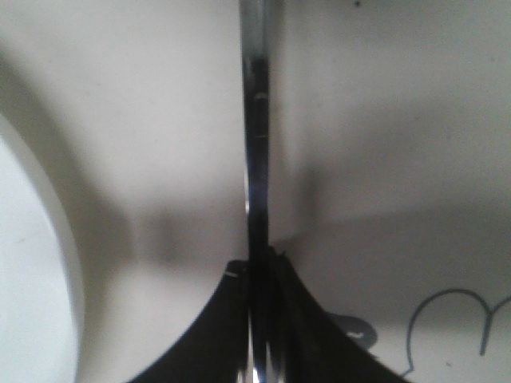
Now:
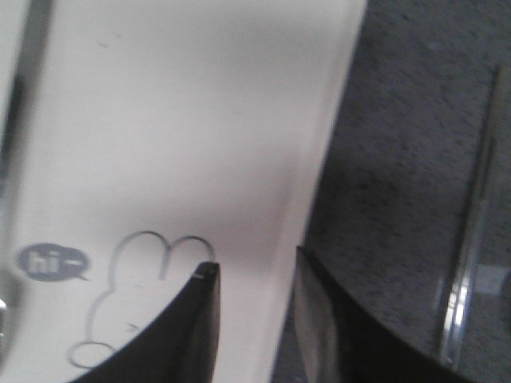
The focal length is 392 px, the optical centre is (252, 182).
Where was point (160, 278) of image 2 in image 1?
[482, 353]
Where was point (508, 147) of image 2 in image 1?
out of view
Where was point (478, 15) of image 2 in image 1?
out of view
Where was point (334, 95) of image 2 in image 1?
out of view
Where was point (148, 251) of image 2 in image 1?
[462, 317]
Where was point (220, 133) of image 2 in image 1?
out of view
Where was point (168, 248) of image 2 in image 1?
[493, 312]
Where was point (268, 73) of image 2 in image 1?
out of view
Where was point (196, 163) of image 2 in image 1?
out of view
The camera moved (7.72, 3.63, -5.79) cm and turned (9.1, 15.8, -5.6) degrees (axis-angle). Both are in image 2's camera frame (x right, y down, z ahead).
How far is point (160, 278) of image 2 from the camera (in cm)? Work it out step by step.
In image 1: (482, 353)
Lens distortion: small
Corrected for the turn = (482, 353) rotated by (-9.1, -15.8, 5.6) degrees = (348, 426)
Disparity in x = 348 - 160 = 188 px
Pixels from centre = 348 - 252 = 96 px
Depth = (focal length * move right - pixels from centre * move ahead) / disparity = (392 * 7.72 - 96 * (-5.79)) / 188 = (3026.24 - (-555.84)) / 188 = 3582.08 / 188 = 19.1 cm
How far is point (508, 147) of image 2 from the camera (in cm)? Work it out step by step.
In image 1: out of view, so can't triangulate
Estimated depth ≈ 22.3 cm
